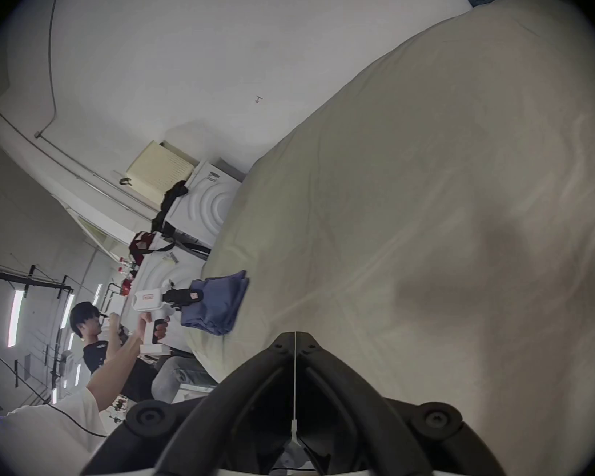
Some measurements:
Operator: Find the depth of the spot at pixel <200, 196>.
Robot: Roughly 125.3 centimeters.
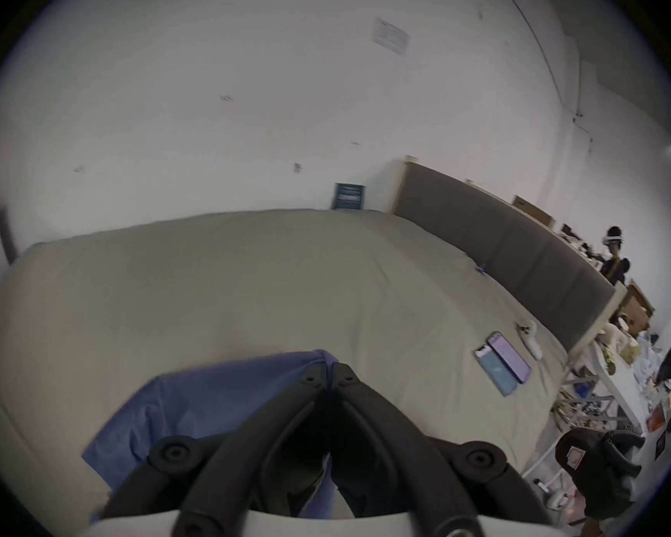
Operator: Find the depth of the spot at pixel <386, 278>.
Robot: Roughly 61.4 centimeters.
